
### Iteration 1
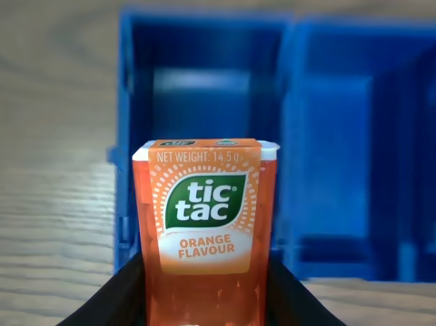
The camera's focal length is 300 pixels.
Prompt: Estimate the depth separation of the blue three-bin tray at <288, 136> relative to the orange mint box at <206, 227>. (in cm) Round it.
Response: 9 cm


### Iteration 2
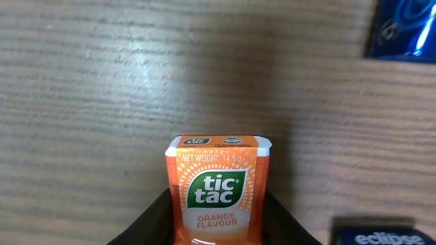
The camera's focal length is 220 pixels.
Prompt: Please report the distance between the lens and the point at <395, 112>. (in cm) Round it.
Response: 9 cm

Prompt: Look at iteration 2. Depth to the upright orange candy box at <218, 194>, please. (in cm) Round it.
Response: 8 cm

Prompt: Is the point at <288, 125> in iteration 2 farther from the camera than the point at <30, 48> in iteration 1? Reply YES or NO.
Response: NO

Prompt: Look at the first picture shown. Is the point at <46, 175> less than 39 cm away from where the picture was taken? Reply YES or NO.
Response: YES

